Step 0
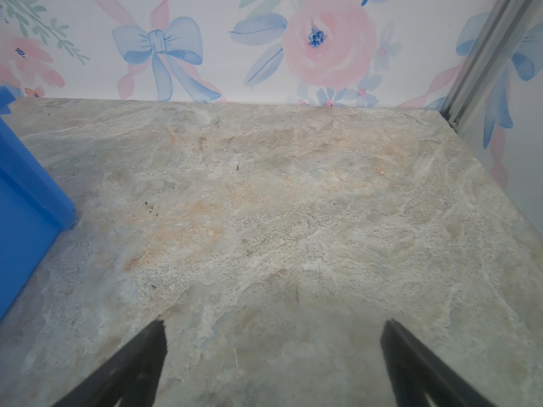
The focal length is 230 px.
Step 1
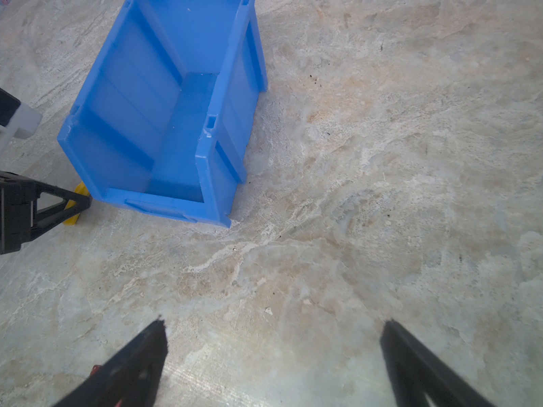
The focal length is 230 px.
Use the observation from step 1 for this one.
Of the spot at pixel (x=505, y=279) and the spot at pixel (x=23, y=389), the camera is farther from the spot at pixel (x=23, y=389).
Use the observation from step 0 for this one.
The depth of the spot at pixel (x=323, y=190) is 260 millimetres.
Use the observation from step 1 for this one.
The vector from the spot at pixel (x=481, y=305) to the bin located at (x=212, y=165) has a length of 289 millimetres.
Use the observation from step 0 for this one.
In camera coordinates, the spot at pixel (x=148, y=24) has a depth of 346 millimetres.
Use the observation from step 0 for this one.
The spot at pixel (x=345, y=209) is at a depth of 241 millimetres.
